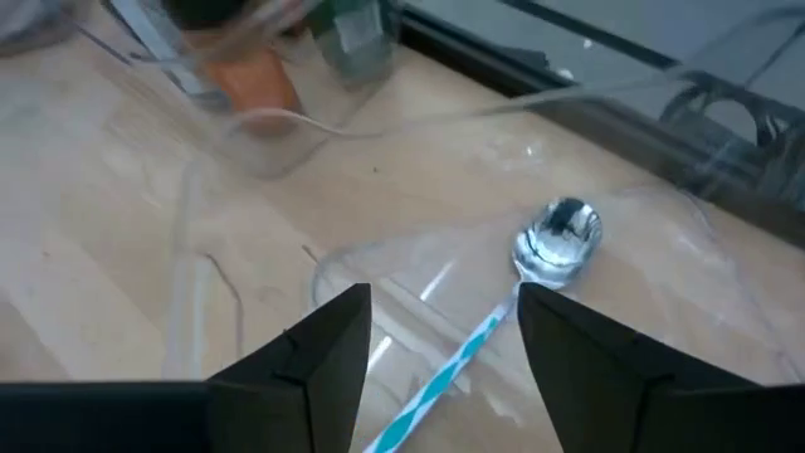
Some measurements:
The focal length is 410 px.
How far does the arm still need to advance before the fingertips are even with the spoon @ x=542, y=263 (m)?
0.10 meters
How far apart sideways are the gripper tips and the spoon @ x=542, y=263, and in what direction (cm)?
right 6 centimeters
